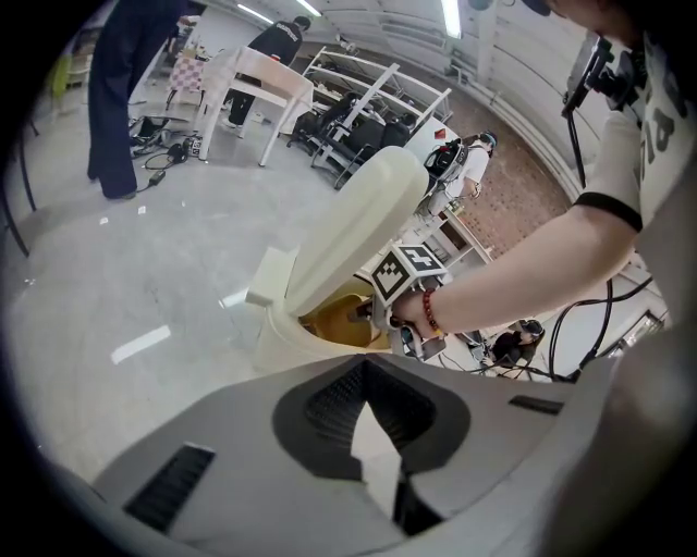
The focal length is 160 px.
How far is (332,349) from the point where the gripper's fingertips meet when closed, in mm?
140

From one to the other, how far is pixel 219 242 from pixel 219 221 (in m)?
0.131

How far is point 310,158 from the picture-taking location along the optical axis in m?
1.912

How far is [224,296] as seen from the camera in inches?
19.02

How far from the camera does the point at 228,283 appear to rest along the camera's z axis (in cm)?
51.4

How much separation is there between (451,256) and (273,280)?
261.6cm

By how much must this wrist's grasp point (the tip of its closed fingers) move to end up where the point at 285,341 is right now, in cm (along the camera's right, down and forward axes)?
(-10.5, 3.8, 9.7)

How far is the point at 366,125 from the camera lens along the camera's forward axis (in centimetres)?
157.6

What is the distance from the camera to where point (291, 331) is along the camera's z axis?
20.3cm

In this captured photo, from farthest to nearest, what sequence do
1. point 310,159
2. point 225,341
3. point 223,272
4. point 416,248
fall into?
1. point 310,159
2. point 223,272
3. point 225,341
4. point 416,248

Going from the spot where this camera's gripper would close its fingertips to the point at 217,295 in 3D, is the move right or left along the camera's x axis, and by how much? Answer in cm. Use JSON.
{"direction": "left", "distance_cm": 49.0}

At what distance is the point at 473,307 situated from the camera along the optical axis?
16.8 cm

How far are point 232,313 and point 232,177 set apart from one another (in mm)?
905

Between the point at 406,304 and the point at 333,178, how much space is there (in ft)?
7.048

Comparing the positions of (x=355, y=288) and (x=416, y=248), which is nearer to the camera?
(x=416, y=248)

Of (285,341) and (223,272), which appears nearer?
(285,341)

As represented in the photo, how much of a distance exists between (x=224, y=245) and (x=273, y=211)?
15.83 inches

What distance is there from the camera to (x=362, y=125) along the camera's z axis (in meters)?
1.585

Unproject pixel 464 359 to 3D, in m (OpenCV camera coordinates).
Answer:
(0.988, 0.779, 1.256)

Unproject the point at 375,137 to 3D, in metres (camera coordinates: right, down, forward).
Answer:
(0.212, -1.594, 1.570)

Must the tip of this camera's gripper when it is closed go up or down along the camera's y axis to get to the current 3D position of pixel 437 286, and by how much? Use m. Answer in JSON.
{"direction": "up", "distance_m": 0.037}

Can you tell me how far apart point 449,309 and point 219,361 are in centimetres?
59.0

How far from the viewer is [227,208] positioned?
0.677 meters

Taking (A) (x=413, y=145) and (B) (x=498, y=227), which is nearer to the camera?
(A) (x=413, y=145)

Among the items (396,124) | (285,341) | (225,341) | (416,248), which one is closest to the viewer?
(285,341)

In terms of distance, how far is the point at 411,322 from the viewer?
22.7cm

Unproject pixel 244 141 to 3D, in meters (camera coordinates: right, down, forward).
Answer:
(-1.082, -1.288, 1.139)
